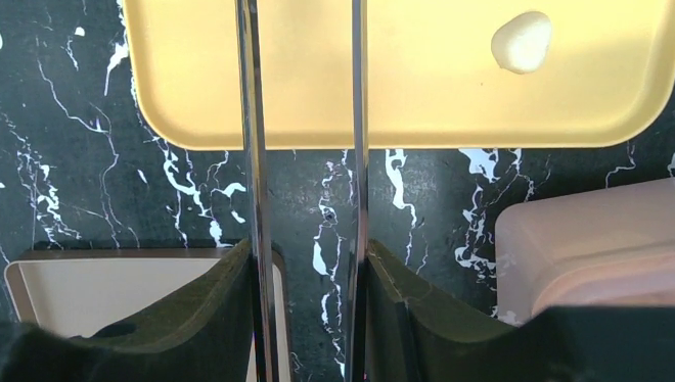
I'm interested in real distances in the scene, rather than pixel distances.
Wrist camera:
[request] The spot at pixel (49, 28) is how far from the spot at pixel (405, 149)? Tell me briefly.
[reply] Somewhere around 23.0 centimeters.
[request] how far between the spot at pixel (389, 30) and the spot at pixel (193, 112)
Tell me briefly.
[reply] Approximately 12.7 centimeters.
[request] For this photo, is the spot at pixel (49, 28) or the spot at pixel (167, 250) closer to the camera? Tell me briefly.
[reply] Closer: the spot at pixel (49, 28)
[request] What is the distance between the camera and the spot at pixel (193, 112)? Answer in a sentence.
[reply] I'd say 27.0 centimeters.
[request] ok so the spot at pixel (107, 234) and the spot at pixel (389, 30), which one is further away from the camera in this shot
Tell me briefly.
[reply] Farther: the spot at pixel (107, 234)
